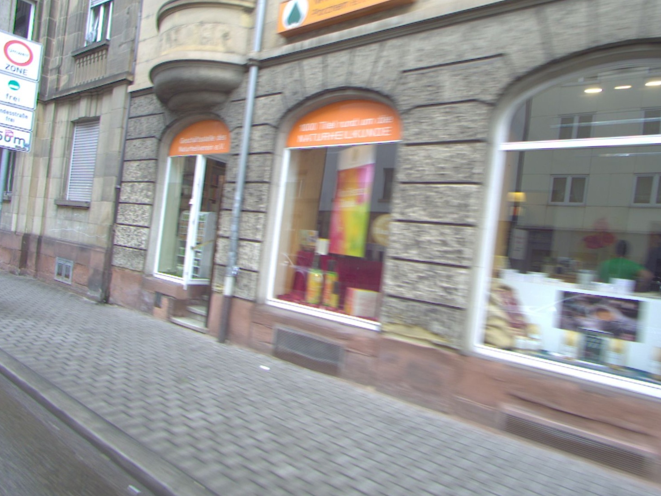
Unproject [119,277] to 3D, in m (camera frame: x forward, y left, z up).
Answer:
(8.25, 3.83, -0.53)

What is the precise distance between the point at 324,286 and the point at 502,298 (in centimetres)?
256

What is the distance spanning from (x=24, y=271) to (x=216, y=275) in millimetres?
7236

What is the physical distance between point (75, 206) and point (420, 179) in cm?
808

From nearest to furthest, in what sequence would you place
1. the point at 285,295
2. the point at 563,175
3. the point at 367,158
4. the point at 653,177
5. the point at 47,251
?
the point at 367,158 → the point at 285,295 → the point at 653,177 → the point at 563,175 → the point at 47,251

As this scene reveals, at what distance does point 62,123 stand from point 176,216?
4.65 metres

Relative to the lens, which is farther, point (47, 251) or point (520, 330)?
point (47, 251)

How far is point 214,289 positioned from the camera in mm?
6447

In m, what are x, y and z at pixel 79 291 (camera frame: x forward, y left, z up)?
(9.17, 5.05, -0.84)

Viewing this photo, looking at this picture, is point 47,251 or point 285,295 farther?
point 47,251

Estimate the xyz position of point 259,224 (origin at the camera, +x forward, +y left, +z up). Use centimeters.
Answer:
(598, 95, 30)

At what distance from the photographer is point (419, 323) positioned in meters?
4.39

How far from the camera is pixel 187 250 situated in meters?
7.33

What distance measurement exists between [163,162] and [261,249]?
3088 millimetres

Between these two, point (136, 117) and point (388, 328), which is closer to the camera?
point (388, 328)

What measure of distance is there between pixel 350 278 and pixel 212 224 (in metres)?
3.10

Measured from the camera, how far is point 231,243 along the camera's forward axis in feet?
20.1

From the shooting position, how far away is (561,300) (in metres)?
4.19

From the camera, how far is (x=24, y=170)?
36.7 feet

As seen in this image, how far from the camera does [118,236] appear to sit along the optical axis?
8362 mm

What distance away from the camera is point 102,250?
8577mm

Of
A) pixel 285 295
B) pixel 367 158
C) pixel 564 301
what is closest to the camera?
pixel 564 301

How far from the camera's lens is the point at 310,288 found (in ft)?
19.5
